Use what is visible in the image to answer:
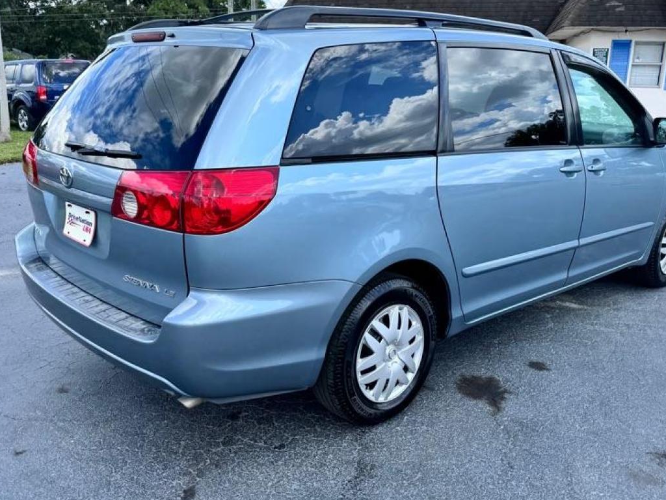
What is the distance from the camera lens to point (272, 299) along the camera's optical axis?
2421 mm

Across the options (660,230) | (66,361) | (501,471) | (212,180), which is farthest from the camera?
(660,230)

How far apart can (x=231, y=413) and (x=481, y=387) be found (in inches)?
51.2

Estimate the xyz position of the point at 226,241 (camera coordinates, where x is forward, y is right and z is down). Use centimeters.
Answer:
(229, -38, -3)

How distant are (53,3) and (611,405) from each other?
7207cm

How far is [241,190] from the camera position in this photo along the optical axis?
2.31m

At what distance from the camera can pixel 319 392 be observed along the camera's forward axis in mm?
2814

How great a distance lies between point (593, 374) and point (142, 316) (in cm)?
245

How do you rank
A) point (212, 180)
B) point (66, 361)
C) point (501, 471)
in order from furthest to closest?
point (66, 361), point (501, 471), point (212, 180)

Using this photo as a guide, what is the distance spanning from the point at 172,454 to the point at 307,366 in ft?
2.37

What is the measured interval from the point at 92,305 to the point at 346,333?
1.08 meters

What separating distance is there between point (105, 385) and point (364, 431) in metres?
1.36

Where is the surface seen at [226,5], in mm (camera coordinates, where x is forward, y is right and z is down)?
(52497, -8689, -19908)

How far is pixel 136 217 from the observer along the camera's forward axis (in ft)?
7.96

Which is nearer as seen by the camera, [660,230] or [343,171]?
[343,171]

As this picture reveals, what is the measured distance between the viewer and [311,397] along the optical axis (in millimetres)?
3277

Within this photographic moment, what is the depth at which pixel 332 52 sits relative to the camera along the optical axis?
8.73ft

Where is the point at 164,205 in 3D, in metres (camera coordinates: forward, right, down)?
(2.33, -0.61, -0.16)

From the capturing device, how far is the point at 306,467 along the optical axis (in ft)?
8.88

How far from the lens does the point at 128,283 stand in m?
2.58

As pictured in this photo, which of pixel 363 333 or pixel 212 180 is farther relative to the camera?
pixel 363 333

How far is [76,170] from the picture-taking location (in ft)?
8.86

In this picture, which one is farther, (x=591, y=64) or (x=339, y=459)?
(x=591, y=64)
